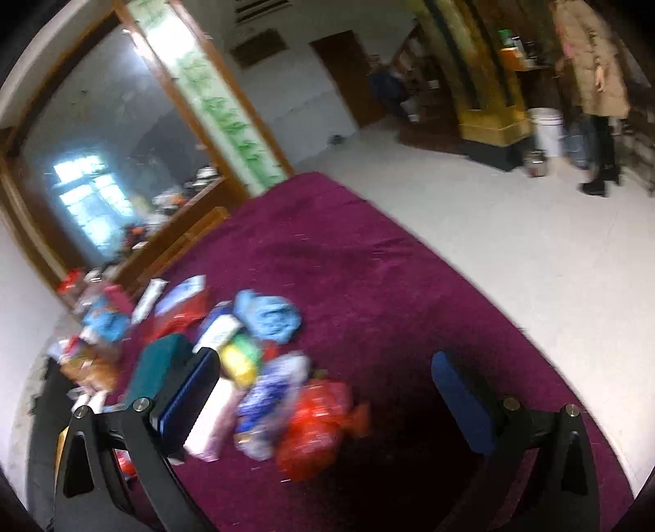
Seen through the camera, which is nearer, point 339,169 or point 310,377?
point 310,377

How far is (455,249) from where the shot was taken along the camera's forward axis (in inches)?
46.75

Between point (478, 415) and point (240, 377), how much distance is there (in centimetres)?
19.1

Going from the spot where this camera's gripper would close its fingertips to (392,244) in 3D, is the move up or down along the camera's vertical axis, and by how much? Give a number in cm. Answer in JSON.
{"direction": "up", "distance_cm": 6.8}

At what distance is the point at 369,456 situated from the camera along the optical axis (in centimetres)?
12.2

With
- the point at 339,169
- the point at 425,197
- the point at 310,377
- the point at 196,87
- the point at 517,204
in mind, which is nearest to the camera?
the point at 310,377

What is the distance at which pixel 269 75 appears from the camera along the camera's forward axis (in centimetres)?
317.4

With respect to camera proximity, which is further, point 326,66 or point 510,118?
point 326,66

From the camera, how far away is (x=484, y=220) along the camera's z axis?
3.993 feet

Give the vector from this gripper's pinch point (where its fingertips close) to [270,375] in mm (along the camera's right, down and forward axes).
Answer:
(-40, 33, 32)

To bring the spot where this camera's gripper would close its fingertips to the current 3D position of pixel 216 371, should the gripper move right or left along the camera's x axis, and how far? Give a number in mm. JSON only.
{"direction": "left", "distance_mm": 50}

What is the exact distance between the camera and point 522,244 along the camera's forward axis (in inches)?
38.19

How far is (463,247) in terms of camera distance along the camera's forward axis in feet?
3.832

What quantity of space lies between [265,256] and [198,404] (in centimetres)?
31.4

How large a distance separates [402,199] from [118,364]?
1.896 metres

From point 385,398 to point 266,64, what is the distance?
477.6cm

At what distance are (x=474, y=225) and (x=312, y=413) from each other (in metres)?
1.437

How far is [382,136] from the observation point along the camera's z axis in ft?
10.689

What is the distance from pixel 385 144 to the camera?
293.7 cm

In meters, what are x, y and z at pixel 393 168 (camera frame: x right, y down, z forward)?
(0.657, -1.042, 2.256)

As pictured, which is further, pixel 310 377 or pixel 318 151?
pixel 318 151

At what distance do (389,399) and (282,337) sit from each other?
10.1cm

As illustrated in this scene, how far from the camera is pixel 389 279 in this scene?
0.714 feet

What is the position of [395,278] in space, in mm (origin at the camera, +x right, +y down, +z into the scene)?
(60, 3, 216)

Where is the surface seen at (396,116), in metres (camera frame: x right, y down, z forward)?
(0.885, -2.011, 2.645)

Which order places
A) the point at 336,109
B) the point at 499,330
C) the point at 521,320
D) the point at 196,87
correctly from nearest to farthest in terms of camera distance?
the point at 499,330
the point at 521,320
the point at 196,87
the point at 336,109

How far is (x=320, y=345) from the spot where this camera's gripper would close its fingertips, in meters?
0.081
